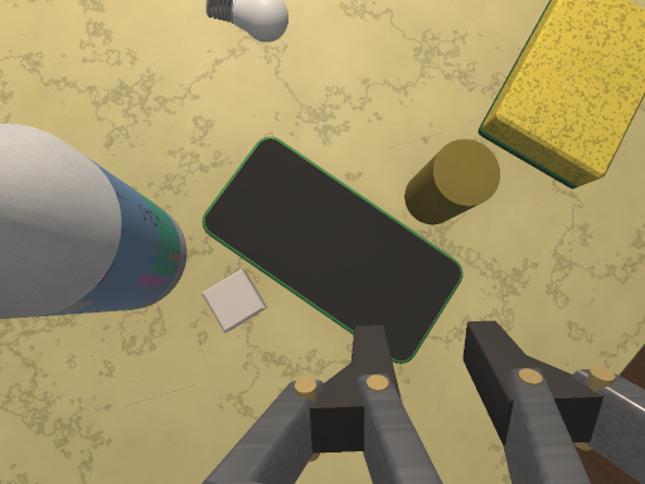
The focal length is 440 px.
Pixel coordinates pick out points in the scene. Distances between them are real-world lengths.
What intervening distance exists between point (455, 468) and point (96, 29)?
1.146 ft

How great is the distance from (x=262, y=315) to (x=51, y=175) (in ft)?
0.501

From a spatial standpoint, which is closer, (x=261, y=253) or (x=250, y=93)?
(x=261, y=253)

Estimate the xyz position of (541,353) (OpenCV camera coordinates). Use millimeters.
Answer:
(135, 69, 274)

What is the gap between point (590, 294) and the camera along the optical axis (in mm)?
281

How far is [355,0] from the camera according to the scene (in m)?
0.296

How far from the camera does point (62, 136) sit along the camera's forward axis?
272 millimetres

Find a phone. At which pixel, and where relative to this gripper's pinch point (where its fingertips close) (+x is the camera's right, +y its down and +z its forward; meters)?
(333,247), offset (-0.021, -0.024, 0.147)

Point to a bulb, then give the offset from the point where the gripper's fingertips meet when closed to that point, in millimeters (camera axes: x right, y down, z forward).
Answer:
(252, 17), offset (-69, -161, 145)

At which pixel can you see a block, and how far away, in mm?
(233,300), 241 mm

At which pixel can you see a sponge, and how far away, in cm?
[572, 90], 26.6 cm

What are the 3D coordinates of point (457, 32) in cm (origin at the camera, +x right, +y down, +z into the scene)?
(9.1, -14.1, 29.8)

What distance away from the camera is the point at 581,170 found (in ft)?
0.869

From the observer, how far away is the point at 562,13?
0.272 metres

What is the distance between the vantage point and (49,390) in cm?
25.3

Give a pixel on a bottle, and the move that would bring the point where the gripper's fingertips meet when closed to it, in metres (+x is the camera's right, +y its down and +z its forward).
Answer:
(77,233), offset (-0.105, -0.030, 0.022)

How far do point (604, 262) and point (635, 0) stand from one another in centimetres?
18.8

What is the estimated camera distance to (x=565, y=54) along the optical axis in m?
0.268

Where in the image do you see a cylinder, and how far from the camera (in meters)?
[452,182], 0.224 meters

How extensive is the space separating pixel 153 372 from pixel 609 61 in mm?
331

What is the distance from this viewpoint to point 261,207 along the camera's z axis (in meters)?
0.266

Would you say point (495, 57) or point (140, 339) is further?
point (495, 57)
